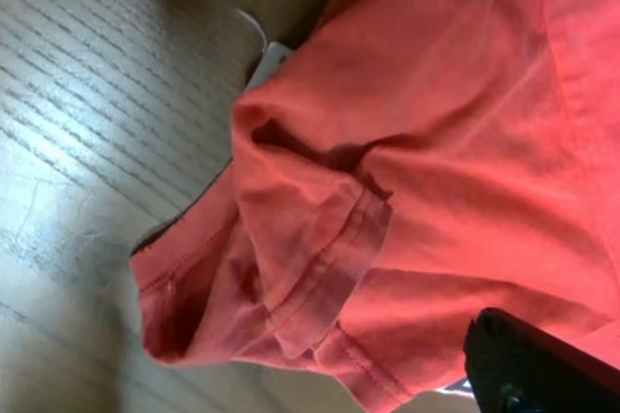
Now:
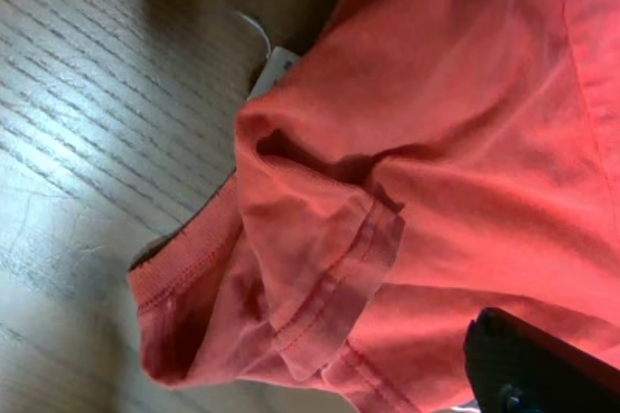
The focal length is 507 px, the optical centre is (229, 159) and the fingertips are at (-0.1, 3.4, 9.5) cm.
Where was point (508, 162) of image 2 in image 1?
[490, 152]
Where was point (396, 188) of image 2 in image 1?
[384, 177]
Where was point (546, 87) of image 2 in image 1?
[525, 81]
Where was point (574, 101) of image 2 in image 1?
[552, 95]
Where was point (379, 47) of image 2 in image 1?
[368, 42]
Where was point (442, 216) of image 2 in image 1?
[428, 204]
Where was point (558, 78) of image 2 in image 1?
[537, 72]
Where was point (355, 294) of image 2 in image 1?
[344, 276]
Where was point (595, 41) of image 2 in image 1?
[572, 38]
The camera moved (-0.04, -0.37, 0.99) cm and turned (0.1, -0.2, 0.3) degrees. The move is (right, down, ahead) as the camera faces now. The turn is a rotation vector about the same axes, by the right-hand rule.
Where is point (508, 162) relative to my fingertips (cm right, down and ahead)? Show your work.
Same point in image 1: (490, 152)
Lens distortion: small
Without the rotation = (490, 152) rotated by (-0.1, 0.2, -0.3) degrees = (492, 151)
Parallax in x = 492 − 508 = -16 px
Pixels from centre = 492 − 229 = 263 px
Depth = (focal length × move right − pixels from centre × move ahead) / parallax = (507 × (-0.04) − 263 × 0.99) / (-16) = (-20.28 − 260.37) / (-16) = -280.65 / (-16) = 17.5 cm
Right of the camera = (x − centre x) × depth / focal length = (508 − 229) × 17.5 / 507 = 9.6 cm
Down from the camera = (y − centre y) × depth / focal length = (162 − 159) × 17.5 / 507 = 0.1 cm
Offset = (right, down, depth) − fingertips = (9.6, 0.1, 17.5) − (-0.1, 3.4, 9.5) = (9.7, -3.3, 8.0) cm
Between the fingers? no
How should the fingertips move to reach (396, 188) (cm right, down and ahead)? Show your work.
Same point in image 1: (384, 177)
Lens distortion: small
Without the rotation = (384, 177) rotated by (-0.1, 0.2, -0.3) degrees = (386, 177)
Parallax in y = 177 − 188 = -11 px
Pixels from centre = 177 − 159 = 18 px
Depth = (focal length × move down − pixels from centre × move ahead) / parallax = (507 × (-0.37) − 18 × 0.99) / (-11) = (-187.59 − 17.82) / (-11) = -205.41 / (-11) = 18.7 cm
Right of the camera = (x − centre x) × depth / focal length = (396 − 229) × 18.7 / 507 = 6.2 cm
Down from the camera = (y − centre y) × depth / focal length = (188 − 159) × 18.7 / 507 = 1.1 cm
Offset = (right, down, depth) − fingertips = (6.2, 1.1, 18.7) − (-0.1, 3.4, 9.5) = (6.3, -2.3, 9.2) cm
Between the fingers? no
